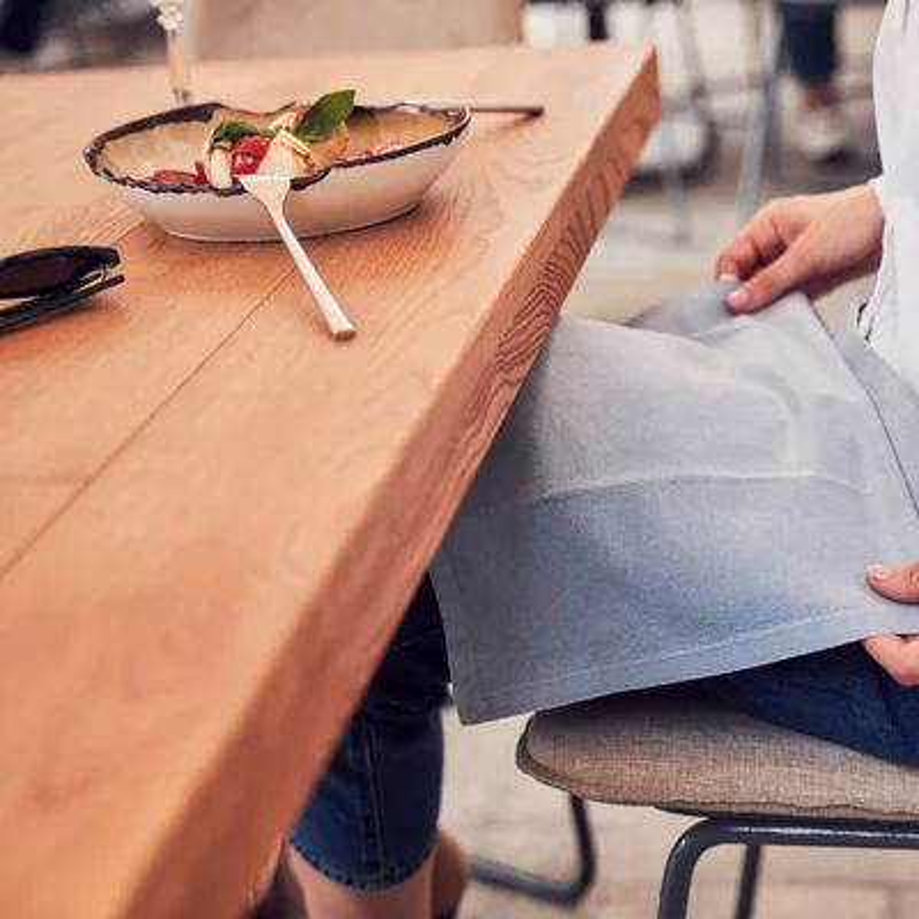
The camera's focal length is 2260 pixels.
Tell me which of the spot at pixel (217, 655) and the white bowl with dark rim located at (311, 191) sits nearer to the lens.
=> The spot at pixel (217, 655) is closest.
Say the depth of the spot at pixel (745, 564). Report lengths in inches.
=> Maybe 51.9 inches.
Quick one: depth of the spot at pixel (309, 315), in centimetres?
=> Somewhere near 125.9 centimetres.
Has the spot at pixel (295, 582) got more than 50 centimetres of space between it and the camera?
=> Yes
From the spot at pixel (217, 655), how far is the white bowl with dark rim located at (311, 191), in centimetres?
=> Around 45.8 centimetres, point to point.
